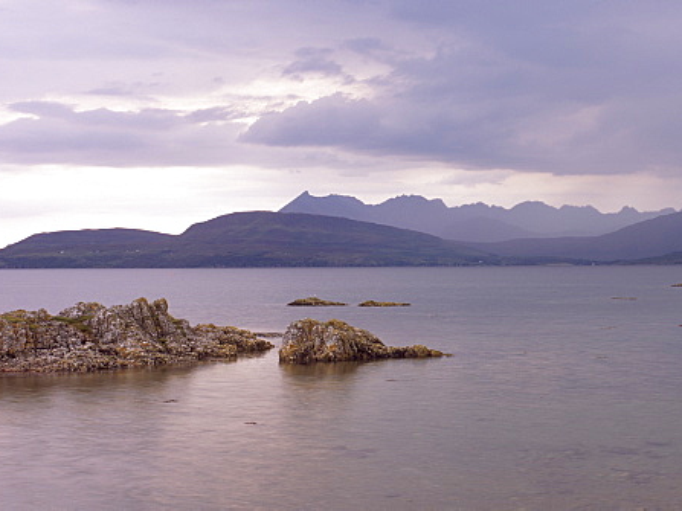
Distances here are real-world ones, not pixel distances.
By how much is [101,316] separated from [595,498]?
1531 inches

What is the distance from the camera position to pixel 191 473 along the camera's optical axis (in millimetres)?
24991

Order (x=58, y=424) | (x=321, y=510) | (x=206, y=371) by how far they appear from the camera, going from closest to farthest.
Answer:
(x=321, y=510) < (x=58, y=424) < (x=206, y=371)

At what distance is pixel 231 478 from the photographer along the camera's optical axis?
24.4 metres

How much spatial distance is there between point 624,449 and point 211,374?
1016 inches

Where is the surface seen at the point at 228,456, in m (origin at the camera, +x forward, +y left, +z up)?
(27.16, 3.11, -5.62)

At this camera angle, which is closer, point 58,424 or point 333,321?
point 58,424

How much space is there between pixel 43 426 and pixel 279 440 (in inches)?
333

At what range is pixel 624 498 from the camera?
2110cm

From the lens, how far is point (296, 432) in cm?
3076

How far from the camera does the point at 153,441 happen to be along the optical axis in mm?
29568

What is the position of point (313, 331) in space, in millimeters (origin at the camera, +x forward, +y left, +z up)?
(53191, 1460, -4213)

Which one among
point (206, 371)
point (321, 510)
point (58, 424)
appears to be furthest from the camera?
point (206, 371)

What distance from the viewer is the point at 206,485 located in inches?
929

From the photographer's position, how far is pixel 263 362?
53504 mm

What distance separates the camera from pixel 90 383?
44.3 meters

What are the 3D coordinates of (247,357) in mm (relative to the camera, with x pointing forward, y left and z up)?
(56460, 5326, -5945)

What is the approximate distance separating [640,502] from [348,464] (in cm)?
816

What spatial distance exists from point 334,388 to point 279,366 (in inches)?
375

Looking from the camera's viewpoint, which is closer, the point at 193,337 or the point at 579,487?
the point at 579,487

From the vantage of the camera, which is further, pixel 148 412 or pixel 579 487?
pixel 148 412

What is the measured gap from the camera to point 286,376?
4637 centimetres

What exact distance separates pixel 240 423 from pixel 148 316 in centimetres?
2500
